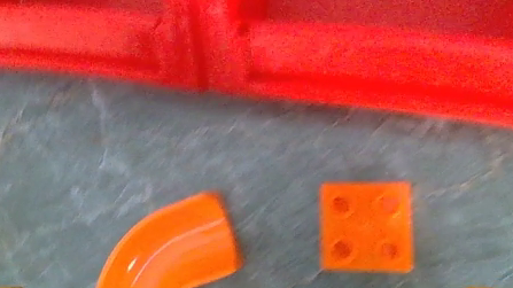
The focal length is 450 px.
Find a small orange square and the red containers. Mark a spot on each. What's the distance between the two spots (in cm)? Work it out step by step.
Small orange square: at (365, 226), depth ~ 16.1 cm
Red containers: at (214, 41), depth ~ 14.2 cm
Difference in the image plane ~ 8.2 cm
Depth difference = 16.1 - 14.2 = 1.9 cm
Straight-line distance = sqrt(difference in the image plane**2 + depth difference**2) = sqrt(8.2**2 + 1.9**2) = 8.4 cm
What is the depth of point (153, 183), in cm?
19.3
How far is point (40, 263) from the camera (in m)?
0.20
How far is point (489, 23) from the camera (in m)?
0.17
